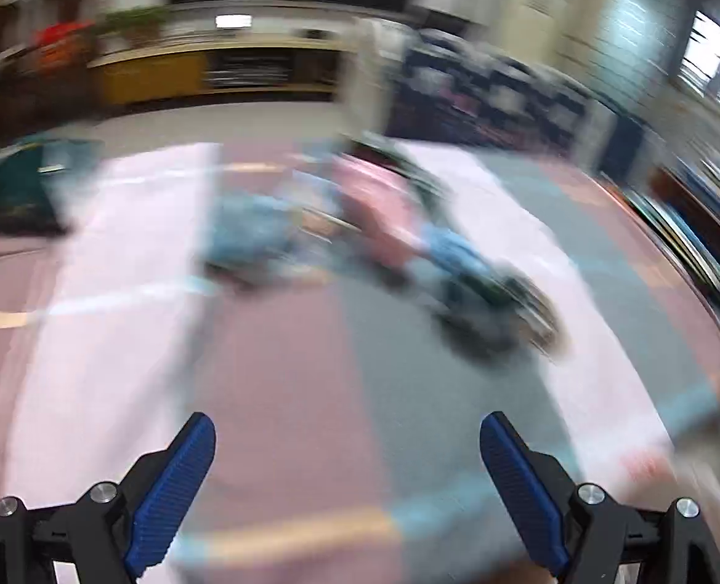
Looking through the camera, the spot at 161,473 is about 7cm away.
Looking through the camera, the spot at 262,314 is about 27cm away.
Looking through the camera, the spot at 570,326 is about 32cm away.
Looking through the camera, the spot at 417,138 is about 154cm away.
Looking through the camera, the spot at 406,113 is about 144cm away.
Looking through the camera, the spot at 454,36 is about 195cm away.
